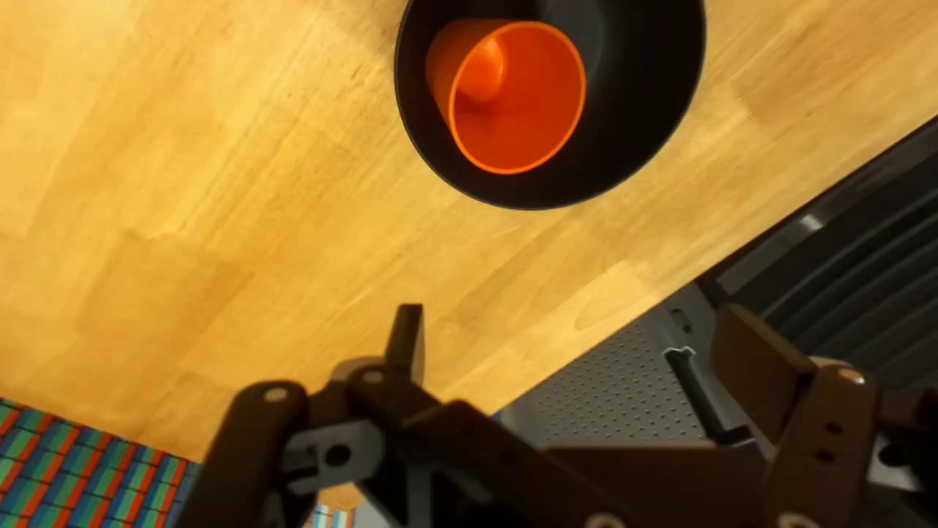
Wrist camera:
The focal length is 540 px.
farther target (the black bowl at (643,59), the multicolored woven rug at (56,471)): multicolored woven rug
